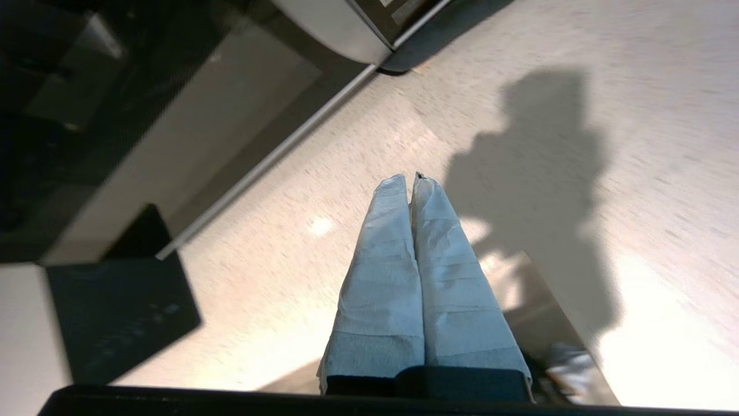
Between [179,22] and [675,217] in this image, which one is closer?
[179,22]

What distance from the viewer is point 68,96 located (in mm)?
251

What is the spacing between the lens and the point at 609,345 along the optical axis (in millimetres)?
301

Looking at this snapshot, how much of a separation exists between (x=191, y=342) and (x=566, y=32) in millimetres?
542

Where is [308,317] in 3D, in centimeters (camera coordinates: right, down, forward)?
(-6.6, 12.1, 41.1)

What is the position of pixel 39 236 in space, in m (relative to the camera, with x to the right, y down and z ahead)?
(-0.301, 0.026, 0.340)

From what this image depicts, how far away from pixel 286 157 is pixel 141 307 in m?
0.30

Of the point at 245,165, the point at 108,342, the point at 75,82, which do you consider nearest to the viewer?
the point at 75,82

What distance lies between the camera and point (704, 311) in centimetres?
28.0

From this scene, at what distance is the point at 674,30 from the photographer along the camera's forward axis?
0.31 meters

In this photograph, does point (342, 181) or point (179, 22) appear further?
point (342, 181)

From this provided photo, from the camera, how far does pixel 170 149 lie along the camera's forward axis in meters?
0.33

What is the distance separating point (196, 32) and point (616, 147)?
1.126ft

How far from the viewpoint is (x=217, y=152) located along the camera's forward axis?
1.196 feet

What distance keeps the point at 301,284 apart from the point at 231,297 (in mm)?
103

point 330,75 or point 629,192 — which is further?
point 330,75

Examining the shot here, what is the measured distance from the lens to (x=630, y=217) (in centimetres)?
30.5

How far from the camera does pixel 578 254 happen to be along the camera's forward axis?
317mm

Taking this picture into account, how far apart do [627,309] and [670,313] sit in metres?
0.03

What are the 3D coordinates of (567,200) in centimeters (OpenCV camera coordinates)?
(17.5, -0.6, 32.4)

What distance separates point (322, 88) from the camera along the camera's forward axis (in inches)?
14.34

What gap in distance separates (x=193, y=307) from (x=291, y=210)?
0.19m

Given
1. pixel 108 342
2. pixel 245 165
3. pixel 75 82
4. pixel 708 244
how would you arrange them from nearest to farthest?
pixel 75 82 < pixel 708 244 < pixel 245 165 < pixel 108 342
